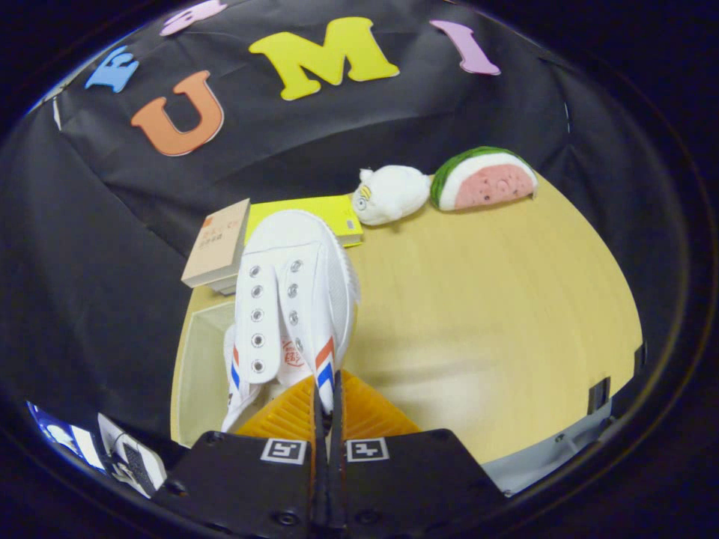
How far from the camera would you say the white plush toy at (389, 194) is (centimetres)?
50.9 centimetres

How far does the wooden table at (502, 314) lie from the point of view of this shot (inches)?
14.4 inches

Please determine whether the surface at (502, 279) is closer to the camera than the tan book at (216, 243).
Yes

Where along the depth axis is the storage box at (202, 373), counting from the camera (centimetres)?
29.2 centimetres

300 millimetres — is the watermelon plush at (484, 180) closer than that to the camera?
No

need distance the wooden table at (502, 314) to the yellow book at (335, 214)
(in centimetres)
44.5 centimetres

